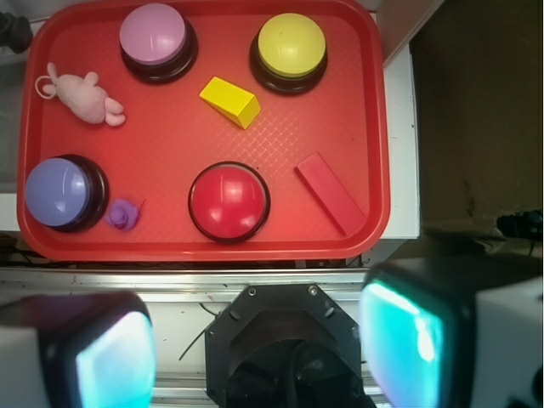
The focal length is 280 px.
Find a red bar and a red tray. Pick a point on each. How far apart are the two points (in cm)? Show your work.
Red bar: at (331, 193), depth ≈ 31.7 cm
Red tray: at (171, 195), depth ≈ 31.6 cm
Difference across the image ≈ 18.1 cm
Depth difference = 31.7 - 31.6 = 0.1 cm
Total distance = √(difference across the image² + depth difference²) = √(18.1² + 0.1²) = 18.1 cm
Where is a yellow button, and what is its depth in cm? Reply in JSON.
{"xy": [291, 49], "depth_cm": 29.6}
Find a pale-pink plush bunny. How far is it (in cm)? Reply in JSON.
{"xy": [86, 96], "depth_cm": 29.6}
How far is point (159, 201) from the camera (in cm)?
31.5
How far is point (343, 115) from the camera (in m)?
0.332
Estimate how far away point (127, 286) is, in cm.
31.3
